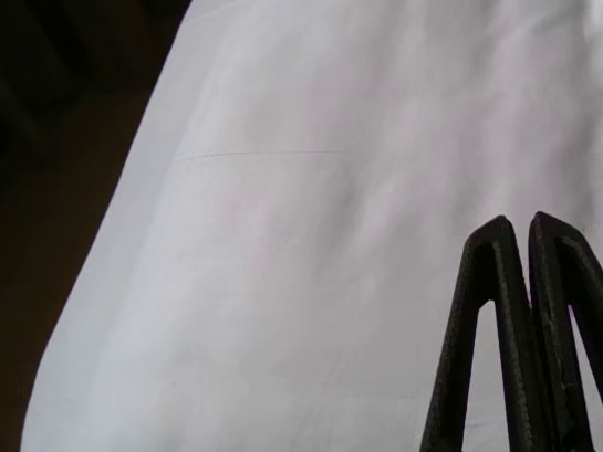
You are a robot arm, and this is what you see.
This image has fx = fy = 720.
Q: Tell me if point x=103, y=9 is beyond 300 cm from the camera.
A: no
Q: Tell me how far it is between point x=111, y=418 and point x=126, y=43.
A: 130.4 cm
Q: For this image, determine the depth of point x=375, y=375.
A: 31.7 cm
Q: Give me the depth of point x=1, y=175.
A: 135.8 cm
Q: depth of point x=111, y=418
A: 32.3 cm
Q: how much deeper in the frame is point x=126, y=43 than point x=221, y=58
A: 105.5 cm
